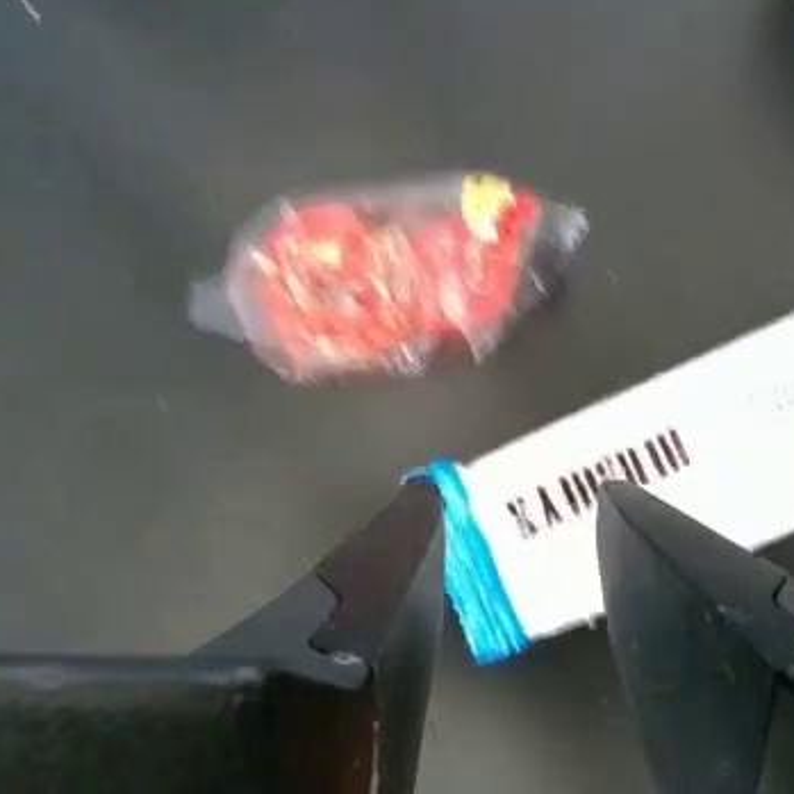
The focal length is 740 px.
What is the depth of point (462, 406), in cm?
13.4
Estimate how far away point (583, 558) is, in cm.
12.0
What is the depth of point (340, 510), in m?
0.14
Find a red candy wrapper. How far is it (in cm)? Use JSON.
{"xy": [383, 274], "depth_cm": 12.5}
